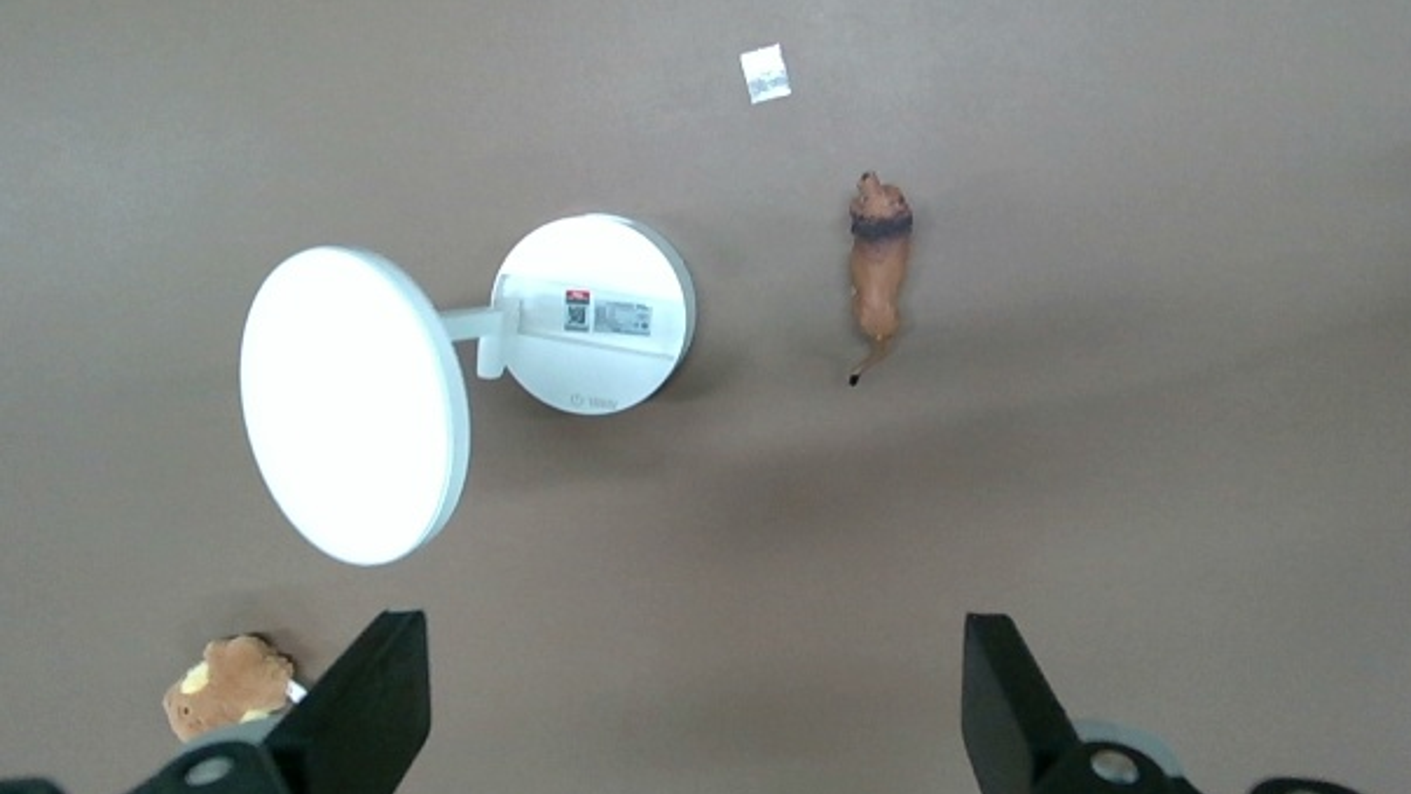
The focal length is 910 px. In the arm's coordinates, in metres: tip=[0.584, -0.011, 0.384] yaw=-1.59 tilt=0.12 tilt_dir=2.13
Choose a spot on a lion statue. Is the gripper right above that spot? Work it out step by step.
Lion statue: pixel (880, 272)
Going straight down, the gripper lands at: (804, 293)
Offset right in the picture ~ 0.045 m
Offset up in the picture ~ 0.021 m
Picture right, in the arm's axes = (cos(yaw), sin(yaw)) = (cos(-1.59), sin(-1.59)) = (-0.019, -1.000)
Picture up, in the arm's axes = (-sin(yaw), cos(yaw)) = (1.000, -0.019)
Move = offset right * picture right + offset up * picture up = 0.045 * (-0.019, -1.000) + 0.021 * (1.000, -0.019) = (0.020, -0.045) m
Goal = tip + move = (0.584, -0.011) + (0.020, -0.045) = (0.604, -0.056) m
Length of the move = sqrt(0.020**2 + (-0.045)**2) = 0.049 m
Lined up (within 0.02 m)? 0.049 >= 0.02, so no
